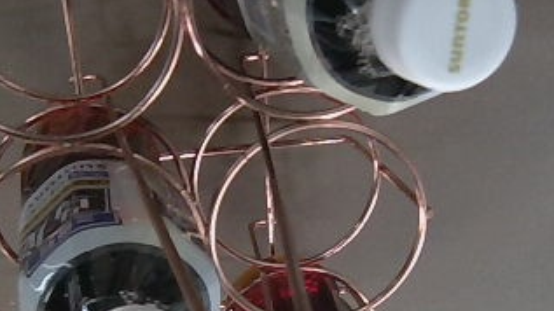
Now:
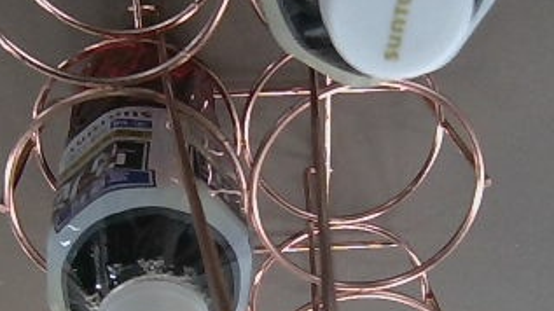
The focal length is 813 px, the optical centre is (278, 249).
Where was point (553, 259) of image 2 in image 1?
[535, 280]
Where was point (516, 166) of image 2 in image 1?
[499, 192]
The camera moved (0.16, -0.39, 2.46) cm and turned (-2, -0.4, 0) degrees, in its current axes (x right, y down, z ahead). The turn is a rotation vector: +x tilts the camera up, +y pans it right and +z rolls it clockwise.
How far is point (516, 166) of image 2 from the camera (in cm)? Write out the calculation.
In image 1: (499, 192)
Lens distortion: small
Corrected for the turn = (499, 192) rotated by (2, 0.4, 0) degrees = (506, 163)
Parallax in x = 506 - 516 = -10 px
Pixels from centre = 506 - 278 = 228 px
Depth = (focal length * move right - pixels from centre * move ahead) / parallax = (813 * 0.16 - 228 * 2.46) / (-10) = (130.08 - 560.88) / (-10) = -430.8 / (-10) = 43.1 cm
